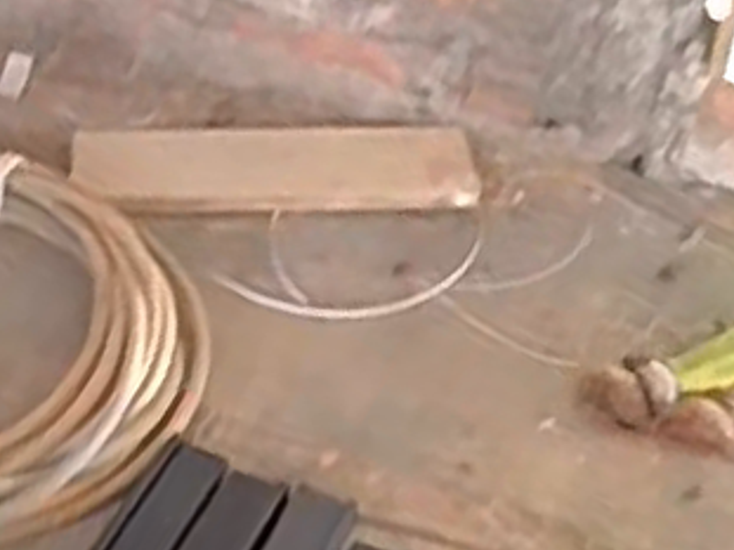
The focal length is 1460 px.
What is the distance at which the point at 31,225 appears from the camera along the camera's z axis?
1192mm

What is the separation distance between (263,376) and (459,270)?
22.2 centimetres

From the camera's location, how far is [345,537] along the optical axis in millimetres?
978

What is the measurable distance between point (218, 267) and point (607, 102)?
0.385 metres

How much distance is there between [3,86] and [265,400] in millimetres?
483

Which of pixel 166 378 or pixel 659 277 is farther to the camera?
pixel 659 277

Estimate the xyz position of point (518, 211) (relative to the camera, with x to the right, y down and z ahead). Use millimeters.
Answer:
(133, -56, 1315)

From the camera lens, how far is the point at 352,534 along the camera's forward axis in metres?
0.981

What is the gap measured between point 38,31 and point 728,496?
2.634 feet

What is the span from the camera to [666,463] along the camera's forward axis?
1.085m

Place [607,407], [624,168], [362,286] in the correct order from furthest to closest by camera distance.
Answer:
[624,168]
[362,286]
[607,407]

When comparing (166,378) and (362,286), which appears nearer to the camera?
(166,378)

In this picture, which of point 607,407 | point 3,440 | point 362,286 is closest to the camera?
point 3,440

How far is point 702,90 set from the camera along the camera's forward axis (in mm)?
1303

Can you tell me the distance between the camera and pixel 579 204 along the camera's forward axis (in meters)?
1.330

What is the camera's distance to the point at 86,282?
114.0 cm

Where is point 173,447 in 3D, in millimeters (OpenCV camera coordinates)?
(-138, 123, 1035)

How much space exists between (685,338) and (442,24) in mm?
365

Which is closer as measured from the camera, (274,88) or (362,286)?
(362,286)

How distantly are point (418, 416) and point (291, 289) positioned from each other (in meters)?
0.184

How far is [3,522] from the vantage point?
0.963 meters

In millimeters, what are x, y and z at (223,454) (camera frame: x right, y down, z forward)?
(-104, 130, 1051)

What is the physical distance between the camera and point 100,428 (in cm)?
100.5
